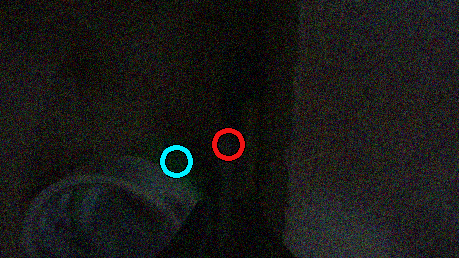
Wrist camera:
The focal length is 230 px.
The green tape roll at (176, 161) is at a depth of 15 cm.
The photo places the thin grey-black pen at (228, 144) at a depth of 16 cm.
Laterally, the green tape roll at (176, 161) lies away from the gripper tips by 3 cm left.
